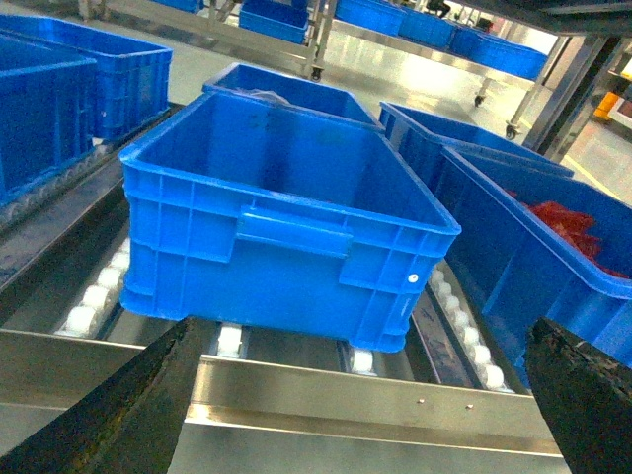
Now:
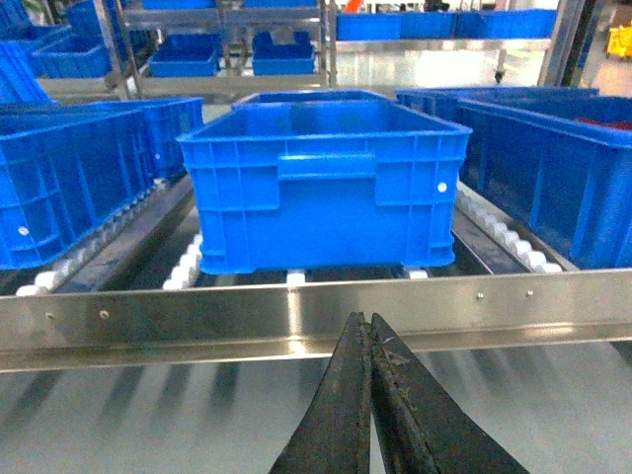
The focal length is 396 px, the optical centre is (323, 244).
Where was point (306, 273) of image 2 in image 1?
[244, 328]
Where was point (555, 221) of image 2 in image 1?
[509, 320]
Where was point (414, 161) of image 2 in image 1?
[392, 249]
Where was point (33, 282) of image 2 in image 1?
out of view
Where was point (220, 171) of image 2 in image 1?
[168, 207]
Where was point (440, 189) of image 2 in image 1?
[411, 279]
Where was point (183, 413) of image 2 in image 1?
hidden
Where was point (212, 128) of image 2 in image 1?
[172, 132]
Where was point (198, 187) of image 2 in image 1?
[137, 219]
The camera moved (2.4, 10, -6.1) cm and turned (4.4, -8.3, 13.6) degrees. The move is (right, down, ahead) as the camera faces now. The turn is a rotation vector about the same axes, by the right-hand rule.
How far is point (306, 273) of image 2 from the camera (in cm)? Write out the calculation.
Match in image 1: (244, 328)
Lens distortion: small
With the camera's turn undone = (244, 328) rotated by (-4.4, 8.3, -13.6) degrees = (326, 368)
Parallax in y = 368 - 273 = 95 px
Pixels from centre = 368 - 244 = 124 px
Depth = (focal length * move down - pixels from centre * move ahead) / parallax = (396 * 10 - 124 * (-6.1)) / 95 = (3960 - (-756.4)) / 95 = 4716.4 / 95 = 49.6 cm
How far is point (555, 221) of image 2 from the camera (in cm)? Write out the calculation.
Match in image 1: (509, 320)
Lens distortion: small
With the camera's turn undone = (509, 320) rotated by (-4.4, 8.3, -13.6) degrees = (606, 302)
Parallax in y = 302 - 221 = 81 px
Pixels from centre = 302 - 244 = 58 px
Depth = (focal length * move down - pixels from centre * move ahead) / parallax = (396 * 10 - 58 * (-6.1)) / 81 = (3960 - (-353.8)) / 81 = 4313.8 / 81 = 53.3 cm
